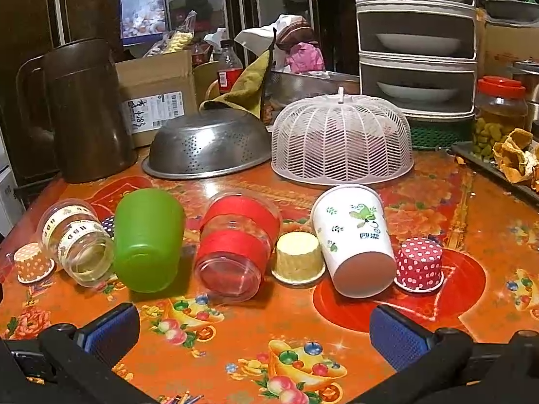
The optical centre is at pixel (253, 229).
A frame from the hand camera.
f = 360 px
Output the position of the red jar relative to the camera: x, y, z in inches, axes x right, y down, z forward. (-0.4, 0.2, 11.3)
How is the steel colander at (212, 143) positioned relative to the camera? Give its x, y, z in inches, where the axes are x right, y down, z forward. (-2.6, -4.8, 22.4)
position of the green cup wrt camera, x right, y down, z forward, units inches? (-3.6, 0.0, 12.2)
